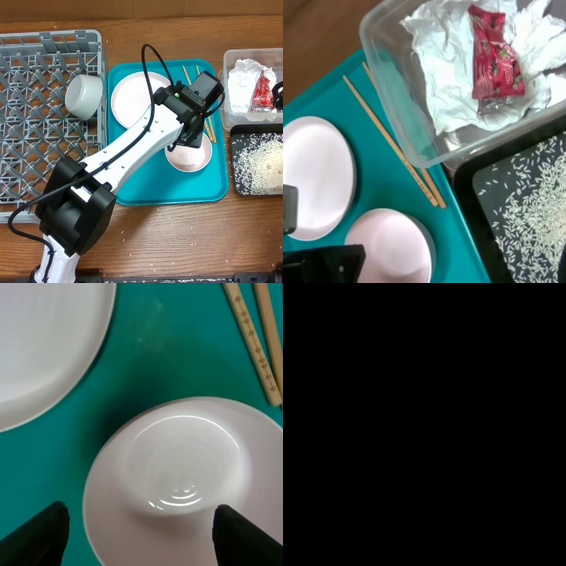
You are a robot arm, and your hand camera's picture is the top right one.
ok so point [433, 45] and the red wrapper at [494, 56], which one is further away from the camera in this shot Point [433, 45], by depth.
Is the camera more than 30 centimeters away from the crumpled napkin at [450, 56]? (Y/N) Y.
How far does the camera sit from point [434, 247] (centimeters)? That's 38.3 centimeters.
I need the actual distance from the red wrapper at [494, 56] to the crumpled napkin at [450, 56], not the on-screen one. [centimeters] Straight line: 6.6 centimeters.
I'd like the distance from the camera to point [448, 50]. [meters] Point [448, 50] sits about 0.384 meters away.
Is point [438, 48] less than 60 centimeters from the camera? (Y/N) Y.
